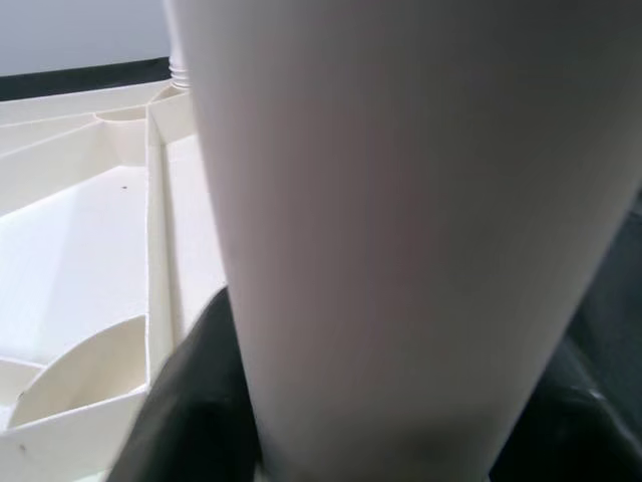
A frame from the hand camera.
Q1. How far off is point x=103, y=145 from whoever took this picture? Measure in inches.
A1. 10 inches

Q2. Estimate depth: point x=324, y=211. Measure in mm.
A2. 47 millimeters

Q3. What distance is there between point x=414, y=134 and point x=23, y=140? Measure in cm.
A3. 29 centimeters

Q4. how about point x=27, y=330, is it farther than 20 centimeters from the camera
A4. no

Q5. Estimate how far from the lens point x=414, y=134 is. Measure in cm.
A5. 4 centimeters

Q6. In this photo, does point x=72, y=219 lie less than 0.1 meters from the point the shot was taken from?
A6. no

